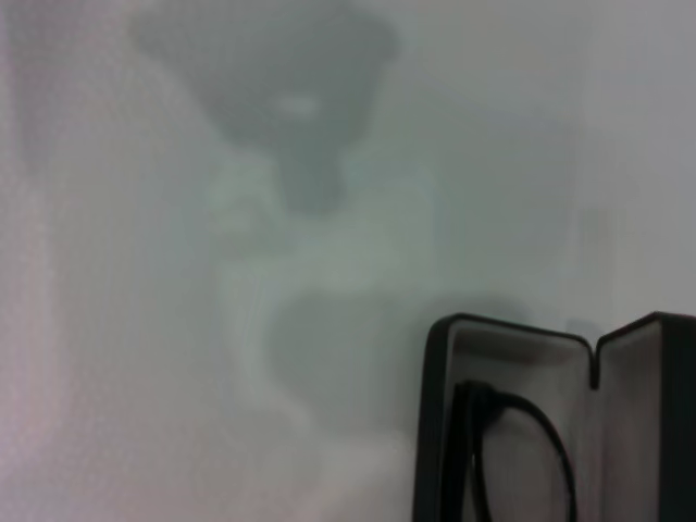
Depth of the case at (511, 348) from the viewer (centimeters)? 26.4 cm
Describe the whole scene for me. I'm looking at a pale, slightly glossy surface with blurry shadows or reflections across it. In the lower right corner there is a dark-edged container with a grey lining, and something thin, black and curved rests inside it. The rest of the surface looks empty.
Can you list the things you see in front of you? A black case with dark glasses-like frames inside
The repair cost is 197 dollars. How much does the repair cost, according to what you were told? 197 dollars
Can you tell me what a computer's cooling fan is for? It moves air over the hot parts so that they don't overheat.
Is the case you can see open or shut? Open
